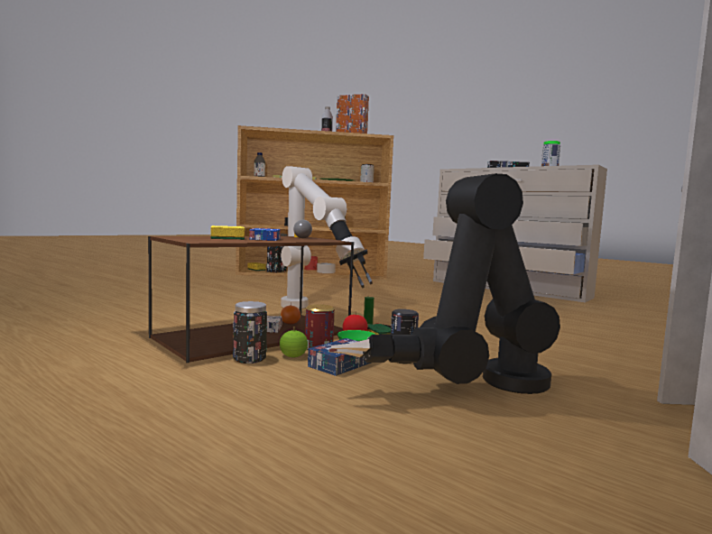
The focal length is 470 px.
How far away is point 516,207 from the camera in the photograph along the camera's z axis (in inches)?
35.82

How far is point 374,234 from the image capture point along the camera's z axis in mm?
2835

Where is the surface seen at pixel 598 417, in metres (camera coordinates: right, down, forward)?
(0.447, 0.277, 0.862)

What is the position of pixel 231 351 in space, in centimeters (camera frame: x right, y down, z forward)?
(-30.2, 20.5, 113.5)

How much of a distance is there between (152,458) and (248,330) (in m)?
0.43

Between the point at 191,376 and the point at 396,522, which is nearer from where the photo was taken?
the point at 396,522

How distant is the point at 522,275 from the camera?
3.135 feet

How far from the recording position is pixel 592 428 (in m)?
0.81

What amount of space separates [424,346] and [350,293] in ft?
1.65

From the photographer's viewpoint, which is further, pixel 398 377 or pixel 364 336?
pixel 364 336

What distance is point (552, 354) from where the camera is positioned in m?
1.25

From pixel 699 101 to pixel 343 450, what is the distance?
0.90m

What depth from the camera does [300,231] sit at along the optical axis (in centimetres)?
139.1

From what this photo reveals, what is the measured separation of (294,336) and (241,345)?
12.6cm

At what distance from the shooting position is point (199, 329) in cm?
131.6

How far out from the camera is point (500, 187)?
895mm

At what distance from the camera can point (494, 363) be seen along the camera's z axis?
1039 mm

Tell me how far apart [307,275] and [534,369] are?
1688mm

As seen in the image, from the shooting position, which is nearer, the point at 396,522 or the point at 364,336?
the point at 396,522

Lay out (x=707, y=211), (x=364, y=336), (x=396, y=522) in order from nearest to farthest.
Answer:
(x=396, y=522), (x=707, y=211), (x=364, y=336)

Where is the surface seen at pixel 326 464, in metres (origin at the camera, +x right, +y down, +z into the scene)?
(-0.042, 0.278, 0.660)

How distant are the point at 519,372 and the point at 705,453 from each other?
34.6 centimetres

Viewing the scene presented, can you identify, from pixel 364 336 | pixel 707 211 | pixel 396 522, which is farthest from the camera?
pixel 364 336
